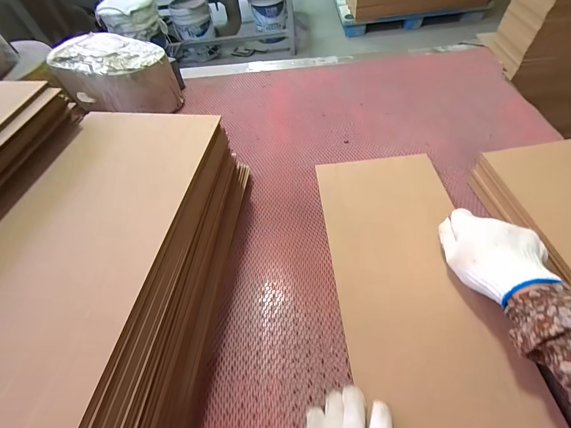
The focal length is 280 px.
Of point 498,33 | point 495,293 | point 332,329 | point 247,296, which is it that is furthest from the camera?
point 498,33

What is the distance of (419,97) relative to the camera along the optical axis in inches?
24.94

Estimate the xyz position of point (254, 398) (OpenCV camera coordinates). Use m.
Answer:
(-0.037, 0.218, 0.330)

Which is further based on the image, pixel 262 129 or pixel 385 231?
pixel 262 129

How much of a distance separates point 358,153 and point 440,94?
0.898ft

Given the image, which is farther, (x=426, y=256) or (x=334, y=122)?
(x=334, y=122)

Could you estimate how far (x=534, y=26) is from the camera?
853mm

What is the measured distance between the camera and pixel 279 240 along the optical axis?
0.455m

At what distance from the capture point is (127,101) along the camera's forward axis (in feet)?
2.008

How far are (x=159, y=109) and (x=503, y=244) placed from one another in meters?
0.689

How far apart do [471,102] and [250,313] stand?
619mm

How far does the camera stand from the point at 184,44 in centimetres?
203.7

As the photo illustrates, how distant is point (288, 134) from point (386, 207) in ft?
0.847

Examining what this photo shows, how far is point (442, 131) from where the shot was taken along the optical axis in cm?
55.4

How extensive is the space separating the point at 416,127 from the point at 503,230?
30.8 centimetres

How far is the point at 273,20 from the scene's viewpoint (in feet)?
6.830

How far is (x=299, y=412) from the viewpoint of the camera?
1.042 ft

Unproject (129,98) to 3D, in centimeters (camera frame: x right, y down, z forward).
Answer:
(-33.8, -24.9, 60.7)

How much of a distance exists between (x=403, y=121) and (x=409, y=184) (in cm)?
18.5

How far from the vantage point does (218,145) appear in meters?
0.373

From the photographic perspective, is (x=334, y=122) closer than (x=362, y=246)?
No

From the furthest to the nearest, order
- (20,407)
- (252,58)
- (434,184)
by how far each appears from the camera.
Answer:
1. (252,58)
2. (434,184)
3. (20,407)

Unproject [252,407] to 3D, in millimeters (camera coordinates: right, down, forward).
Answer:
(-39, 225, 326)
